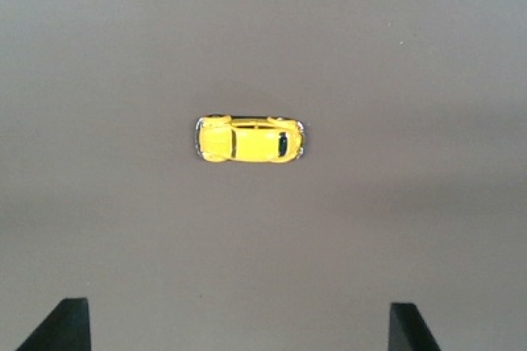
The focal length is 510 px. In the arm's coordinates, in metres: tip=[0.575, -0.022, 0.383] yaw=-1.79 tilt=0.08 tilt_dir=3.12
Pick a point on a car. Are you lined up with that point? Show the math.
Car: pixel (249, 140)
Spot straight below the gripper: (257, 115)
Offset right in the picture ~ -0.009 m
Offset up in the picture ~ -0.020 m
Picture right, in the arm's axes = (cos(yaw), sin(yaw)) = (cos(-1.79), sin(-1.79)) = (-0.217, -0.976)
Picture up, in the arm's axes = (-sin(yaw), cos(yaw)) = (0.976, -0.217)
Move = offset right * picture right + offset up * picture up = -0.009 * (-0.217, -0.976) + (-0.020) * (0.976, -0.217) = (-0.018, 0.013) m
Target = tip + move = (0.575, -0.022) + (-0.018, 0.013) = (0.557, -0.009) m
Length of the move = sqrt((-0.018)**2 + 0.013**2) = 0.022 m
Lined up (within 0.02 m)? 0.022 >= 0.02, so no
